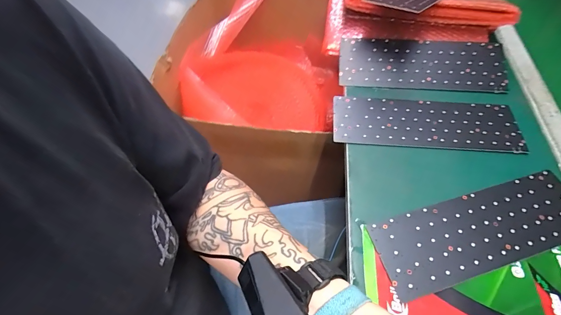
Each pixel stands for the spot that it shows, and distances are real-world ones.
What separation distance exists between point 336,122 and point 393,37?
0.719 ft

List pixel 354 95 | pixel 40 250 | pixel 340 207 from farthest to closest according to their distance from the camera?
pixel 340 207 → pixel 354 95 → pixel 40 250

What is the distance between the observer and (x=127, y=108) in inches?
9.24

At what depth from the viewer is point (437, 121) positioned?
456mm

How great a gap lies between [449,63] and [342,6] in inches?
8.58

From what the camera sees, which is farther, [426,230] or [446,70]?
[446,70]

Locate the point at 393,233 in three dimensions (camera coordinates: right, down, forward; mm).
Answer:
(139, 93, 359)

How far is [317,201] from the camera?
594mm

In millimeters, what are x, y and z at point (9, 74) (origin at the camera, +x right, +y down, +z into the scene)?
(-142, -44, 167)

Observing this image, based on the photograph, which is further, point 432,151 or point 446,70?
point 446,70

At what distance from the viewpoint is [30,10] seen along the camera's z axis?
17.7 cm

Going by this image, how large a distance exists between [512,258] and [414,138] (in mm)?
194

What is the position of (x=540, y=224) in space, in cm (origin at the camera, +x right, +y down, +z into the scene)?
(32.9, 8.5, 35.9)

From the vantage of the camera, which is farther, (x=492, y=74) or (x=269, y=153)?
(x=269, y=153)

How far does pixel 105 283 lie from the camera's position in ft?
0.610

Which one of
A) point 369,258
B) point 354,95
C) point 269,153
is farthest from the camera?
point 269,153

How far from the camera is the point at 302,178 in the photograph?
0.774m

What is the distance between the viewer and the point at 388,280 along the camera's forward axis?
1.085ft

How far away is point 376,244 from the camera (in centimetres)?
35.4

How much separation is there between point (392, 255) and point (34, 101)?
0.350 metres

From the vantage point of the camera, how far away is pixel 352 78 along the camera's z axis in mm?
516

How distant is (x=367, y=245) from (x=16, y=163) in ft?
1.064

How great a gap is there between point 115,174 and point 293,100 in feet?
2.516
